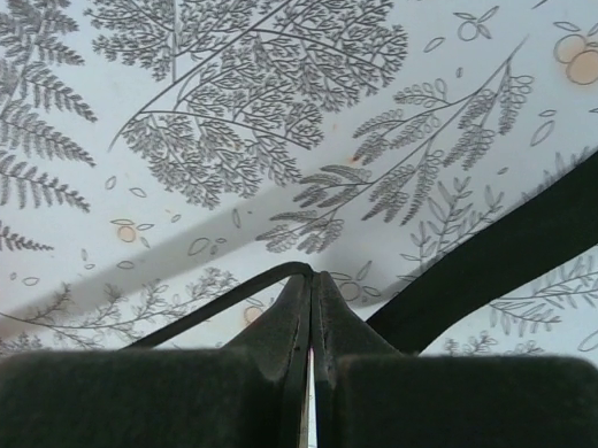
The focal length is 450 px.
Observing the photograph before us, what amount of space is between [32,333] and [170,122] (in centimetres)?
12.9

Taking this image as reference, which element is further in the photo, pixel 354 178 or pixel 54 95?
pixel 54 95

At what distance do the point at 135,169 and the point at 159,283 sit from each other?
4.8 centimetres

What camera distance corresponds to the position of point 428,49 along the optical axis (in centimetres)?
14.1

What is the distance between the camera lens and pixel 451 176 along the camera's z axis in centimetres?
15.1

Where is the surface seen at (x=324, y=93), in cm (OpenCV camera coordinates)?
(0.9, -4.4, 15.3)

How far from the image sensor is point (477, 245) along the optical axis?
0.505ft

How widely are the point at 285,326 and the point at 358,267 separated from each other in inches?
3.05

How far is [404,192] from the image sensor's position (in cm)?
15.6

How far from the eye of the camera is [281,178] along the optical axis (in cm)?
16.6

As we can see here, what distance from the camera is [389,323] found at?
16.9cm

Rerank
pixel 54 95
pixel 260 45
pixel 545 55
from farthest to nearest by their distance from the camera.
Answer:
1. pixel 54 95
2. pixel 260 45
3. pixel 545 55

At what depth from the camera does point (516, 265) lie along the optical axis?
0.498 ft

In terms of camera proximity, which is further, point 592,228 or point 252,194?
point 252,194

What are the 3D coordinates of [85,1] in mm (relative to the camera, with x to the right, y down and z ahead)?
(-77, -80, 165)

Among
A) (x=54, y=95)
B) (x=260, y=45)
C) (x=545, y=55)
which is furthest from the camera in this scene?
(x=54, y=95)

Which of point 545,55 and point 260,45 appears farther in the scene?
point 260,45

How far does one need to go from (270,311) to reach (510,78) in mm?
103

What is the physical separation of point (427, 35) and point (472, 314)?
0.322 ft

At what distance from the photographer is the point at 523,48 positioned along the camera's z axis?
13.4 cm

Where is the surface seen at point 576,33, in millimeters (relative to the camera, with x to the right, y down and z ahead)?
(83, -57, 130)

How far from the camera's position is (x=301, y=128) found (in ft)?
0.52

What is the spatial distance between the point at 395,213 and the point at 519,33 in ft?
0.22
